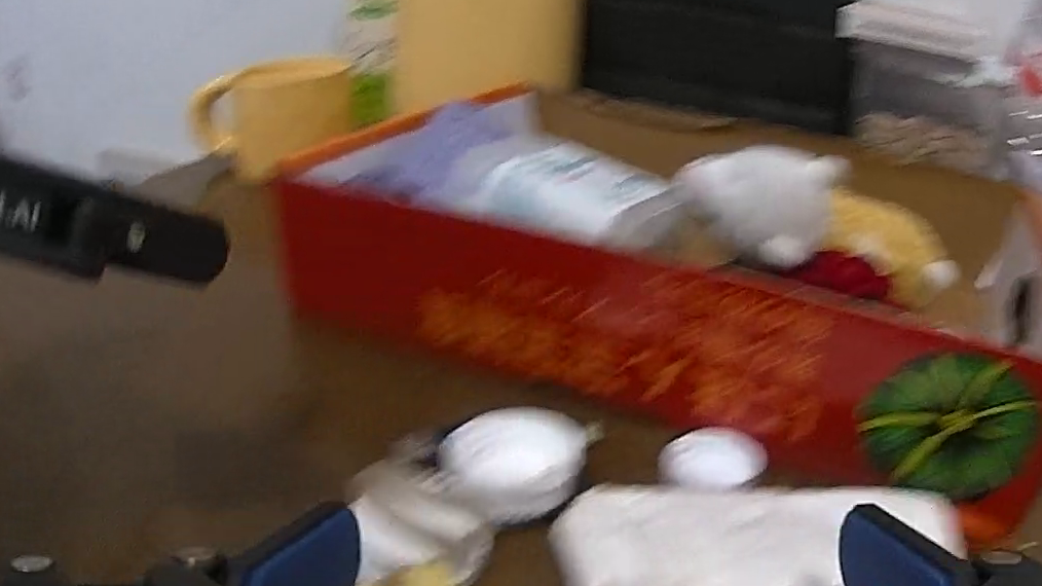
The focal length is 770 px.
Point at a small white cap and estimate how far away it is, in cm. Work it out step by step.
Location: (710, 458)
Endpoints: (658, 459), (767, 459)
Size in the image = 767 - 658 = 109 px
True size ≈ 3.7 cm
Distance from the camera = focal length · true size / size in the image = 770 · 3.7 / 109 = 26.1 cm
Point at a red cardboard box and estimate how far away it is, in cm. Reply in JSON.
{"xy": [705, 329], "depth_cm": 24.5}
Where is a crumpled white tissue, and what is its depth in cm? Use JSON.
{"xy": [735, 575], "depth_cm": 19.3}
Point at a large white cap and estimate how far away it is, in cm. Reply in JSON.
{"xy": [510, 463], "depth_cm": 23.1}
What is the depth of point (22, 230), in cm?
12.4
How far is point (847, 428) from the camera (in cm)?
23.9
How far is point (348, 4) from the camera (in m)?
0.59
